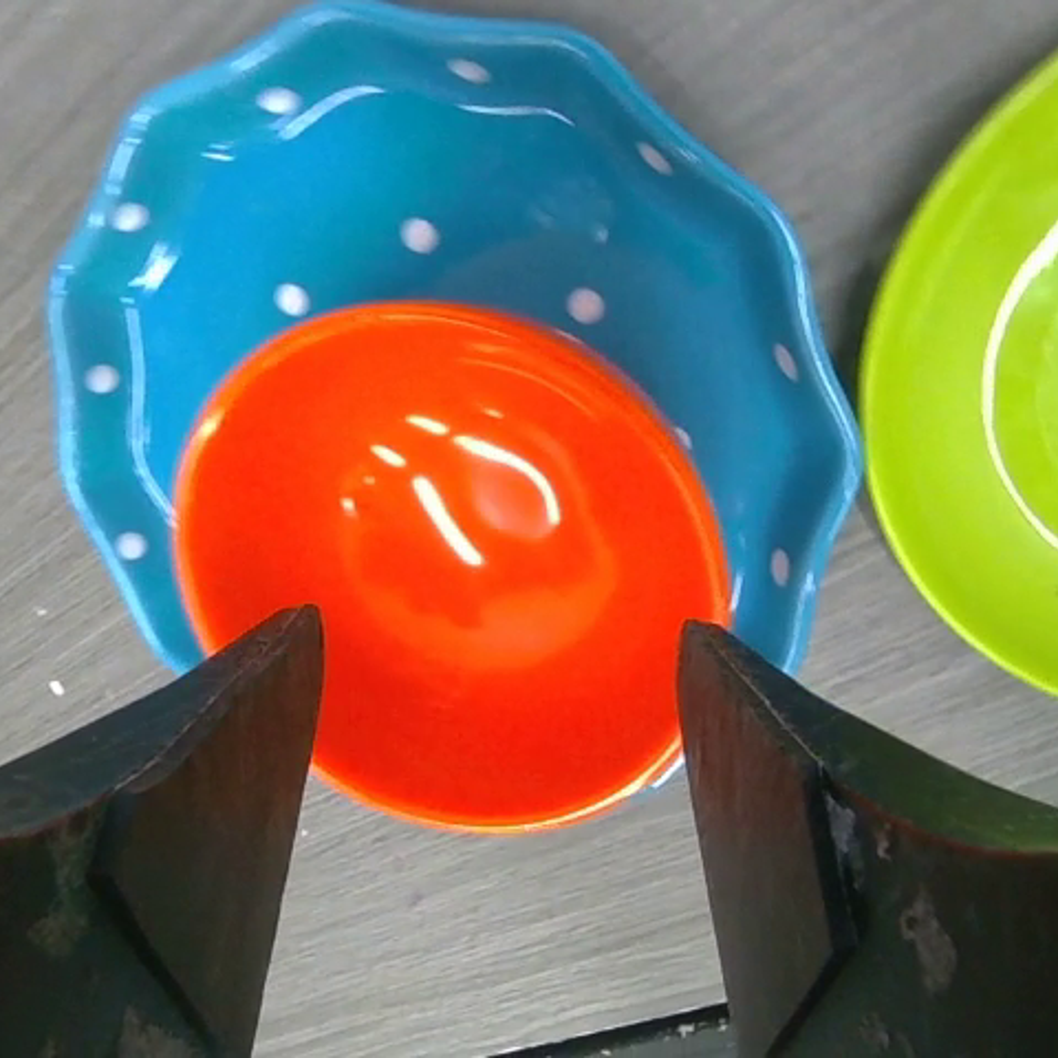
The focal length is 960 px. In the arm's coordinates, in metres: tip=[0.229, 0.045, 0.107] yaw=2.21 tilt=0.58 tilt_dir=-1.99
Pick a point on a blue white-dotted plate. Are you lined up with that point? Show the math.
Blue white-dotted plate: at (406, 155)
Where the gripper would land: (575, 524)
Error right in the image ≈ -0.048 m
Error up in the image ≈ 0.071 m
Image right, in the arm's axes = (cos(yaw), sin(yaw)) = (cos(2.21), sin(2.21)) = (-0.597, 0.803)
Image up, in the arm's axes = (-sin(yaw), cos(yaw)) = (-0.803, -0.597)
Move = error right × image right + error up × image up = -0.048 × (-0.597, 0.803) + 0.071 × (-0.803, -0.597) = (-0.028, -0.081) m
Goal = tip + move = (0.229, 0.045) + (-0.028, -0.081) = (0.201, -0.036) m
Length of the move = √((-0.028)² + (-0.081)²) = 0.086 m
Lined up (within 0.02 m)? 0.086 ≥ 0.02, so no
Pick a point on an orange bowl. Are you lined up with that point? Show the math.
Orange bowl: at (439, 483)
Where the gripper would land: (575, 524)
Error right in the image ≈ -0.029 m
Error up in the image ≈ 0.006 m
Image right, in the arm's axes = (cos(yaw), sin(yaw)) = (cos(2.21), sin(2.21)) = (-0.597, 0.803)
Image up, in the arm's axes = (-sin(yaw), cos(yaw)) = (-0.803, -0.597)
Move = error right × image right + error up × image up = -0.029 × (-0.597, 0.803) + 0.006 × (-0.803, -0.597) = (0.012, -0.027) m
Goal = tip + move = (0.229, 0.045) + (0.012, -0.027) = (0.241, 0.018) m
Length of the move = √(0.012² + (-0.027)²) = 0.030 m
Lined up (within 0.02 m)? 0.030 ≥ 0.02, so no
